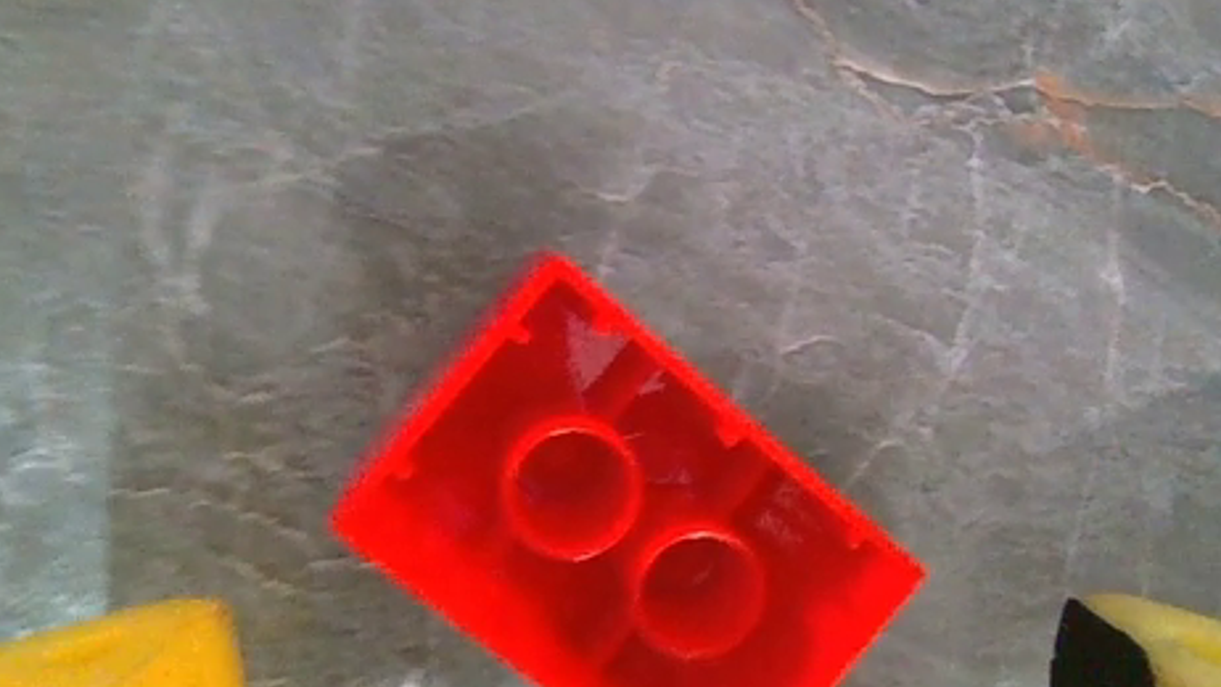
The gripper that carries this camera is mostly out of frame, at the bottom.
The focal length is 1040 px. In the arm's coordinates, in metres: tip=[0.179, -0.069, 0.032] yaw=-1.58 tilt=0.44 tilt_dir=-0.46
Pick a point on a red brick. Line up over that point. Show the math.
Red brick: pixel (630, 532)
Where the gripper would land: (616, 614)
Error right in the image ≈ 0.001 m
Error up in the image ≈ 0.009 m
Image right, in the arm's axes = (cos(yaw), sin(yaw)) = (cos(-1.58), sin(-1.58)) = (-0.009, -1.000)
Image up, in the arm's axes = (-sin(yaw), cos(yaw)) = (1.000, -0.009)
Move = error right × image right + error up × image up = 0.001 × (-0.009, -1.000) + 0.009 × (1.000, -0.009) = (0.009, -0.001) m
Target = tip + move = (0.179, -0.069) + (0.009, -0.001) = (0.188, -0.070) m
Length of the move = √(0.009² + (-0.001)²) = 0.009 m
Lined up before the move (within 0.02 m)? 0.009 < 0.02, so yes
